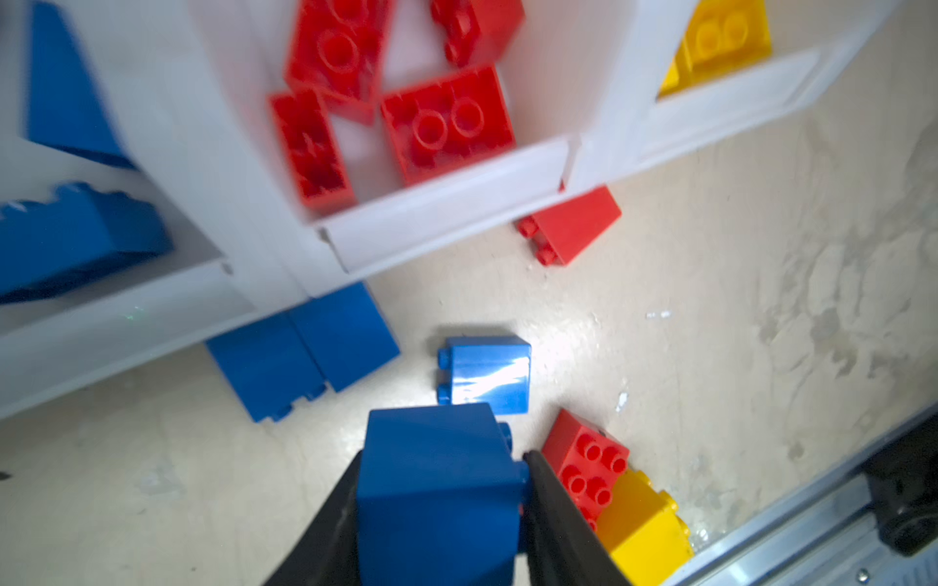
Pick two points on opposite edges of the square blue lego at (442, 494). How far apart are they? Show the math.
True size ~ 3.8 cm
Edge pixels: (356, 494), (522, 494)
Size in the image = 522 - 356 = 166 px
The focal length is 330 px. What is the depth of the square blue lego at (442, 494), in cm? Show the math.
Distance from the camera = focal length * true size / size in the image = 330 * 3.8 / 166 = 7.6 cm
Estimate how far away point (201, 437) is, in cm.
14.3
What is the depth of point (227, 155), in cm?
7.1
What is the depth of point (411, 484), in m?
0.075
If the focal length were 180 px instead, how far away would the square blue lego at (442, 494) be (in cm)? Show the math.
Distance from the camera = focal length * true size / size in the image = 180 * 3.8 / 166 = 4.1 cm
